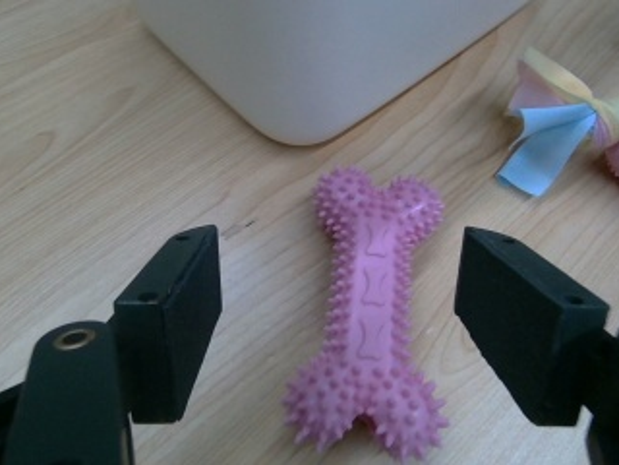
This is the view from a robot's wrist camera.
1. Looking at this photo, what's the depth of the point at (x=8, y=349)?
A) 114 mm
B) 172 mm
B)
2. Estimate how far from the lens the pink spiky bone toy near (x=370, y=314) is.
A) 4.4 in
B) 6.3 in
B)
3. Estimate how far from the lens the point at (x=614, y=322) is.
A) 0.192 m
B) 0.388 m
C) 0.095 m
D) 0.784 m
A)
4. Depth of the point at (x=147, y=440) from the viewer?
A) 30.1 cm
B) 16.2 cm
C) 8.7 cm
B)
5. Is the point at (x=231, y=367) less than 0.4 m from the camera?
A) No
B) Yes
B)
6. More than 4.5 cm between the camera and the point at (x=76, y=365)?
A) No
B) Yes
B)
